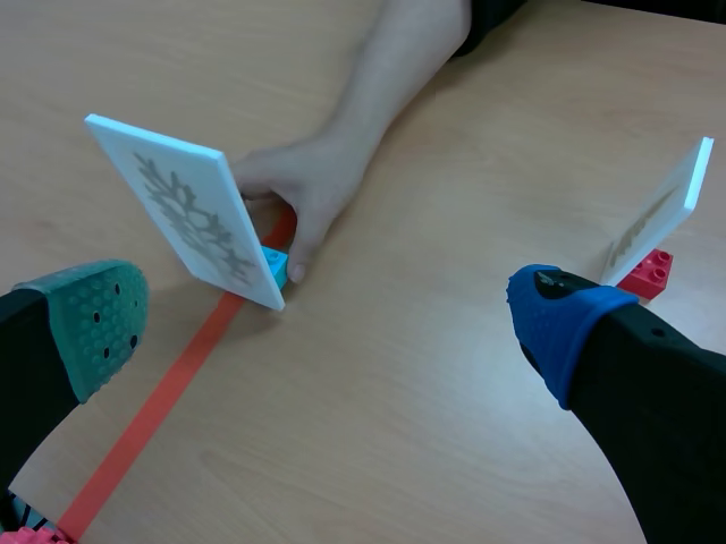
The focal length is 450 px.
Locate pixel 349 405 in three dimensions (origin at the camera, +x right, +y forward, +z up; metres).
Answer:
(-0.014, 0.310, -0.095)

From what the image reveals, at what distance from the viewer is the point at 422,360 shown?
322 mm

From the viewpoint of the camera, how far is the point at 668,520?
2.65 inches

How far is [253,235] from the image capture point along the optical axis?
25.6cm

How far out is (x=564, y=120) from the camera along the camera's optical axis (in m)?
0.432

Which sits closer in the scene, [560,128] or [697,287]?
[697,287]

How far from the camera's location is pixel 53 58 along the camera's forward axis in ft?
1.838

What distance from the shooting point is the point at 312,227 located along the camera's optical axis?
33.7 cm

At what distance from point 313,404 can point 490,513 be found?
0.134 metres

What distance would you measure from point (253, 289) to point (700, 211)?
37.0cm

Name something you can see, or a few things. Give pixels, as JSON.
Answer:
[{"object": "small teal block", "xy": [276, 268]}]

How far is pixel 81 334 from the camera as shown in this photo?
0.292ft

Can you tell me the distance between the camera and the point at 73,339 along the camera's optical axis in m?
0.087

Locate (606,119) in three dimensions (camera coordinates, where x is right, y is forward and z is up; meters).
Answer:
(0.231, 0.429, 0.147)

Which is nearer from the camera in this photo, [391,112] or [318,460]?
[318,460]

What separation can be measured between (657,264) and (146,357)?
39.1 cm

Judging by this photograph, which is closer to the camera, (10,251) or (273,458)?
(273,458)

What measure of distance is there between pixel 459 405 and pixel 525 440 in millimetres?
47
